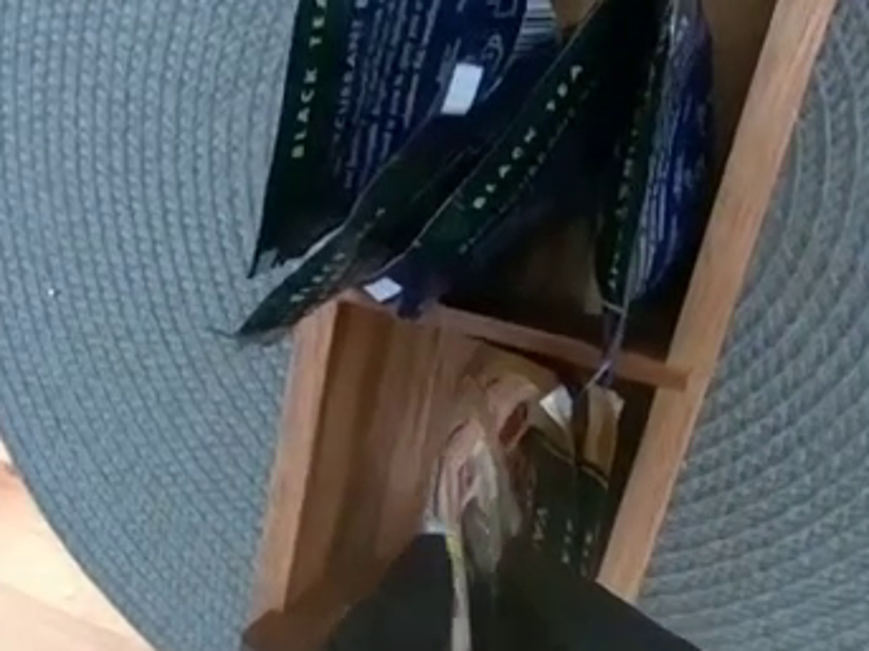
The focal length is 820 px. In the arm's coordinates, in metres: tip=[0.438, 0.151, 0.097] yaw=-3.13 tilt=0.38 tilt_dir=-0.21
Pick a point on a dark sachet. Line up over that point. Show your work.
Dark sachet: pixel (414, 36)
Spot straight below the gripper: (516, 514)
Offset right in the image ≈ -0.021 m
Offset up in the image ≈ 0.070 m
Image right, in the arm's axes = (cos(yaw), sin(yaw)) = (cos(-3.13), sin(-3.13)) = (-1.000, -0.012)
Image up, in the arm's axes = (-sin(yaw), cos(yaw)) = (0.012, -1.000)
Move = offset right · image right + offset up · image up = -0.021 · (-1.000, -0.012) + 0.070 · (0.012, -1.000) = (0.022, -0.070) m
Goal = tip + move = (0.438, 0.151) + (0.022, -0.070) = (0.460, 0.081) m
Distance to move = √(0.022² + (-0.070)²) = 0.073 m
Lined up already (within 0.02 m)? 0.073 ≥ 0.02, so no
